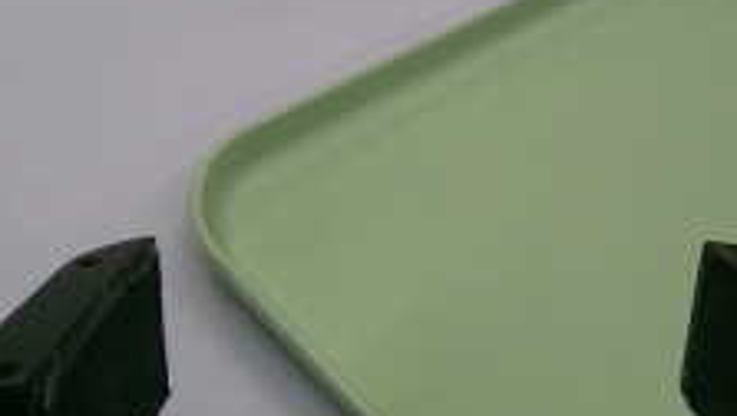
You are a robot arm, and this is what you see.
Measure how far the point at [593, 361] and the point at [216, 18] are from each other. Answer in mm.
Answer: approximately 177 millimetres
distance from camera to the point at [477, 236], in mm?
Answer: approximately 205 millimetres
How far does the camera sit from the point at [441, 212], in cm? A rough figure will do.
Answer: approximately 21 centimetres
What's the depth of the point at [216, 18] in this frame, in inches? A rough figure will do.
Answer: approximately 10 inches
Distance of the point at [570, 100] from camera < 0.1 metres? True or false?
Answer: false
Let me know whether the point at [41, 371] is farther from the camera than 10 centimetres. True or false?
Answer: false
